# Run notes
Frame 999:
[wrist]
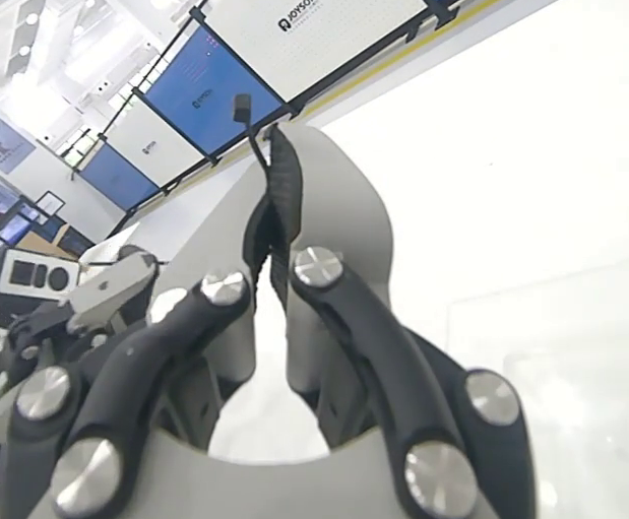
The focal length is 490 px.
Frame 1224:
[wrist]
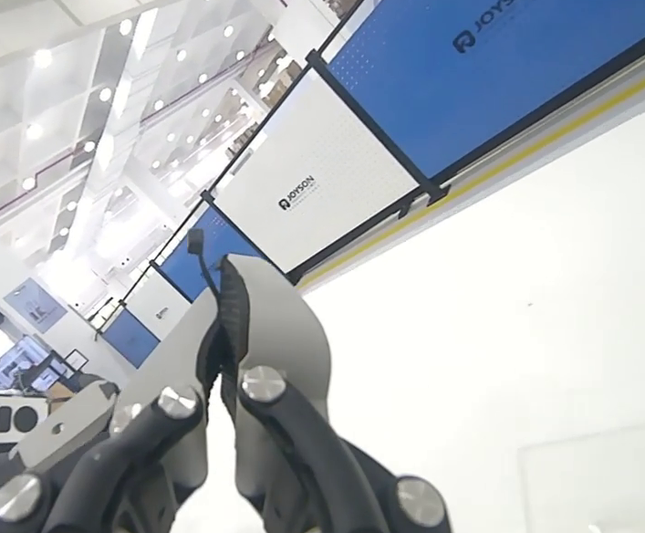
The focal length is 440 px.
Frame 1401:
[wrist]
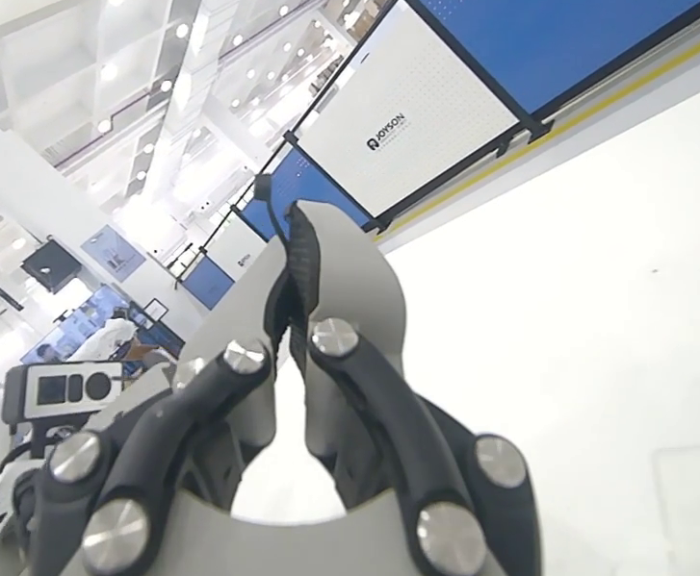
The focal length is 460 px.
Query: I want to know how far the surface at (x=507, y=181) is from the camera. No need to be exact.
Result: about 2221 mm
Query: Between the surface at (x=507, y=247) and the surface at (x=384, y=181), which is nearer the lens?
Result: the surface at (x=507, y=247)
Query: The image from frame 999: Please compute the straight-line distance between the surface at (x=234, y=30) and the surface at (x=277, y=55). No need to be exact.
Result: about 333 mm
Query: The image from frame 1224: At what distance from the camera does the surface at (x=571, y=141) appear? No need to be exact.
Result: about 1981 mm
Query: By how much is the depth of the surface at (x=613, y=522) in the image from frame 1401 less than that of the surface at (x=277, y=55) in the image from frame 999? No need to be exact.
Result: 2610 mm
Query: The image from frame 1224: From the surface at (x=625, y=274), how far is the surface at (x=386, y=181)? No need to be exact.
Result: about 2409 mm
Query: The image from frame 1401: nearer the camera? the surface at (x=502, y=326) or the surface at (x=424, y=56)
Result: the surface at (x=502, y=326)
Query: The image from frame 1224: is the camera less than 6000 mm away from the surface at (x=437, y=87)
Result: yes
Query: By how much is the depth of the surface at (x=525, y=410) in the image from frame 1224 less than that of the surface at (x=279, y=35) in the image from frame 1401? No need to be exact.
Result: 8009 mm
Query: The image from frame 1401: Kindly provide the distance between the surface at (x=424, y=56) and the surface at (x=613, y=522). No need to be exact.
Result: about 2488 mm
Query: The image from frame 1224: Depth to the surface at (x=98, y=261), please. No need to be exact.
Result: about 7944 mm
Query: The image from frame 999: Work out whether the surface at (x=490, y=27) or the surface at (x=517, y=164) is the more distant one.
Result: the surface at (x=490, y=27)
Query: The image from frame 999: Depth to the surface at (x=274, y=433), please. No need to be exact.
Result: about 352 mm
